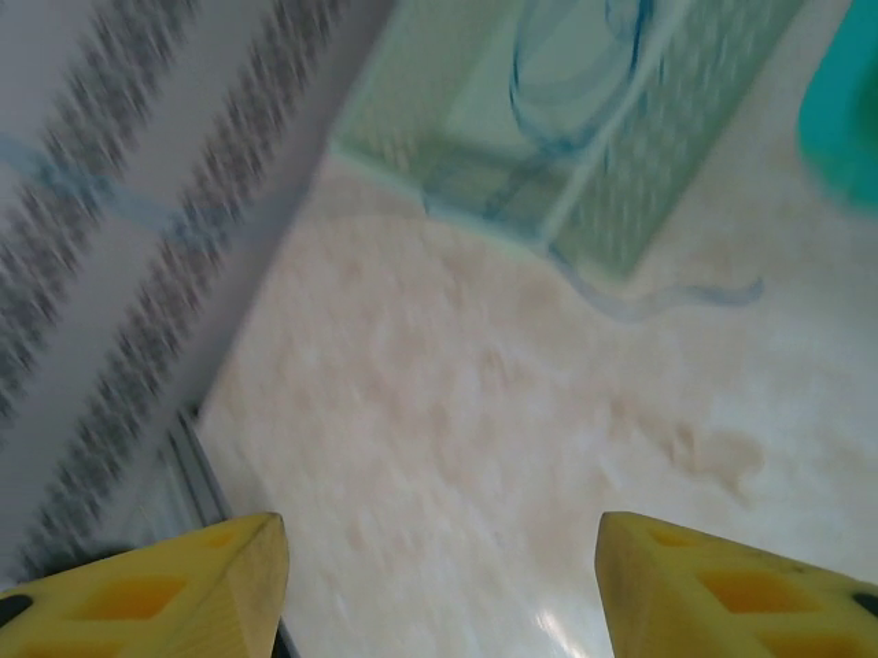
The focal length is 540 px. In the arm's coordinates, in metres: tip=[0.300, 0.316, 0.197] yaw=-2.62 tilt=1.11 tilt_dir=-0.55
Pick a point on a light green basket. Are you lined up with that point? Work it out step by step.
Light green basket: pixel (428, 113)
Going straight down, the gripper lands at: (765, 567)
Error right in the picture ≈ -0.159 m
Error up in the picture ≈ 0.353 m
Picture right, in the arm's axes = (cos(yaw), sin(yaw)) = (cos(-2.62), sin(-2.62)) = (-0.867, -0.498)
Picture up, in the arm's axes = (-sin(yaw), cos(yaw)) = (0.498, -0.867)
Move = error right * picture right + error up * picture up = -0.159 * (-0.867, -0.498) + 0.353 * (0.498, -0.867) = (0.314, -0.227) m
Goal = tip + move = (0.300, 0.316) + (0.314, -0.227) = (0.614, 0.089) m
Distance to move = sqrt(0.314^2 + (-0.227)^2) = 0.387 m
Lined up (within 0.02 m)? 0.387 >= 0.02, so no
